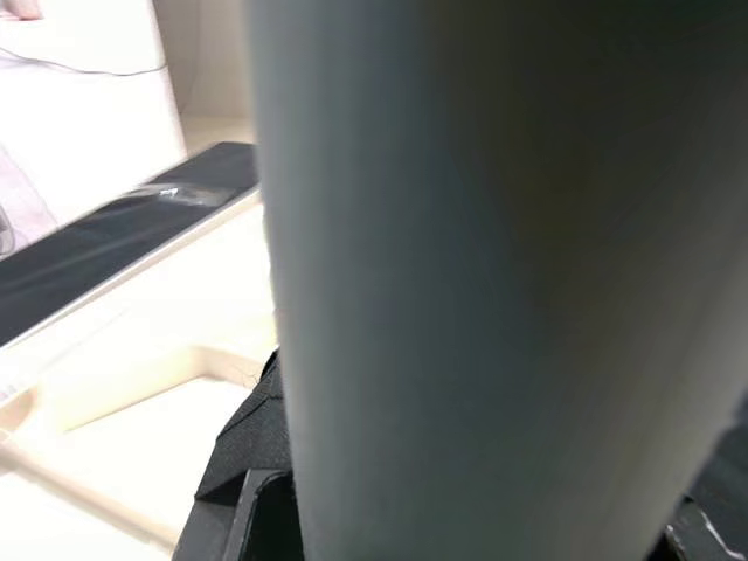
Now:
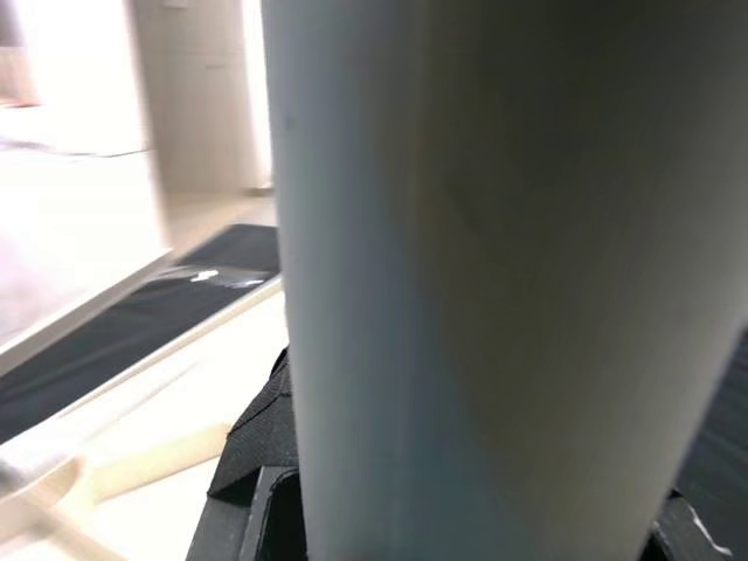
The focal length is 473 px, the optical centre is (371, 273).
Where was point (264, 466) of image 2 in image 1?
moved
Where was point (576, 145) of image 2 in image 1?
out of view
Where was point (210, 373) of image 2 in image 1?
[152, 289]
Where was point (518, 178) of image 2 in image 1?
out of view
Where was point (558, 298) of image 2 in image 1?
out of view
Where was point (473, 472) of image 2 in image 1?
out of view
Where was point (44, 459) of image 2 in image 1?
out of view
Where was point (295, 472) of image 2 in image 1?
on the gripper
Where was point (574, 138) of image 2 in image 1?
out of view
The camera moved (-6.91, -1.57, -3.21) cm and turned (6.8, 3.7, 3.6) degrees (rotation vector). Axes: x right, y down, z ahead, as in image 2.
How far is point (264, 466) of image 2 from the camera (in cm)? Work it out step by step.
Match in image 1: it moved, so can't triangulate
Estimated depth: about 6.5 cm
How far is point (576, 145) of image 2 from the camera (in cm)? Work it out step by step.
Match in image 1: out of view, so can't triangulate
Estimated depth: about 3.9 cm
